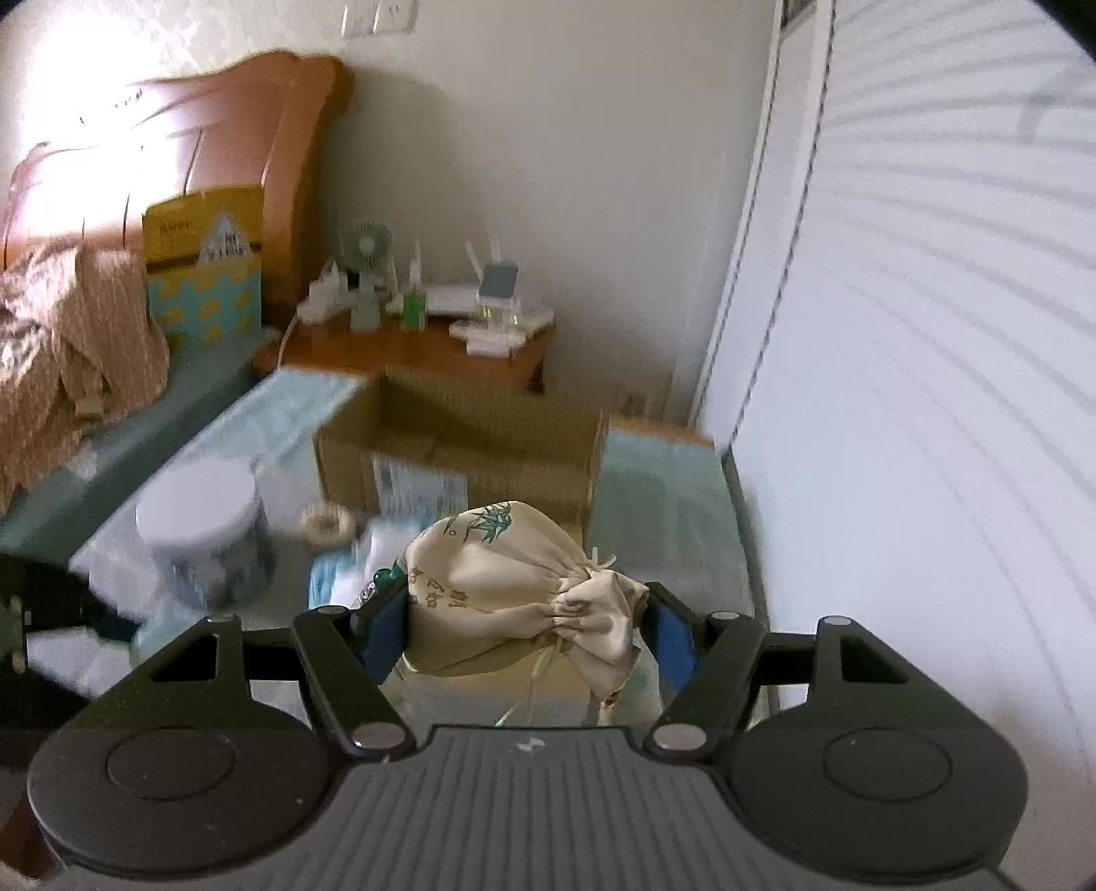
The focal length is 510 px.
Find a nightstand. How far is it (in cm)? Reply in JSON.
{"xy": [325, 347], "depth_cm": 83.7}
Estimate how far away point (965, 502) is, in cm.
17.0
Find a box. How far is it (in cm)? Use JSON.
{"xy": [203, 239], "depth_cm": 74.9}
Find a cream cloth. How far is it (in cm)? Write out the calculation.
Position in the image: (500, 586)
Opposite edges: (408, 578), (640, 613)
Size in pixels = √((640 - 408)² + (613 - 578)²) = 235 px
True size ≈ 5.9 cm
Depth = focal length × true size / size in pixels = 510 × 5.9 / 235 = 12.8 cm
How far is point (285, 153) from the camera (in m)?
0.813
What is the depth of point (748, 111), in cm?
74.5
